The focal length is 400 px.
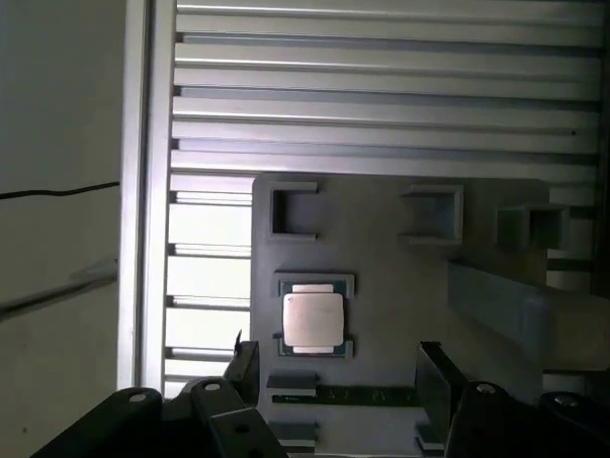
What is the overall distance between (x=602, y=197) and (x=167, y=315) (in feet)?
1.09

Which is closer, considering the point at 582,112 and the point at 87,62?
the point at 582,112

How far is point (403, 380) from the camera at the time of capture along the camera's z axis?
0.965 ft

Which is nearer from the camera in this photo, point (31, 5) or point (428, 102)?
point (428, 102)

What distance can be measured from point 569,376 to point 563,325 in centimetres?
18.9

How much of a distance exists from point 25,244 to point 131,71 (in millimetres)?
1105

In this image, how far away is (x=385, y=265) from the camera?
11.48 inches

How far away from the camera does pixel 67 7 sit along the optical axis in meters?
1.14

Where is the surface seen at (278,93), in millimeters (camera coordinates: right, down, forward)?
(-20, -101, 298)

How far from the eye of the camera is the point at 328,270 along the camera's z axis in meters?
0.29

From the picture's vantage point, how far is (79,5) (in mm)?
1139

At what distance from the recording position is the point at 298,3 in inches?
11.65

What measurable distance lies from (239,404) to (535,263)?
26.9 cm

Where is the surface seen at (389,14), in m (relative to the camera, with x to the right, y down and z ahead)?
(0.063, -0.159, 0.295)

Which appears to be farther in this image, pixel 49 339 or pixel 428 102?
pixel 49 339

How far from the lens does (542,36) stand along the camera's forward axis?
292mm

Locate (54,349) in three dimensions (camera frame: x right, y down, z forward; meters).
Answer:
(-0.727, 0.349, 1.150)

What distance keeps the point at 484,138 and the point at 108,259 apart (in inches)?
43.79

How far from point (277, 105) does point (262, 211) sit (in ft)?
0.26

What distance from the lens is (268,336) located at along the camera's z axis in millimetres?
293

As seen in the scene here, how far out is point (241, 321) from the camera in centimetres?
30.2
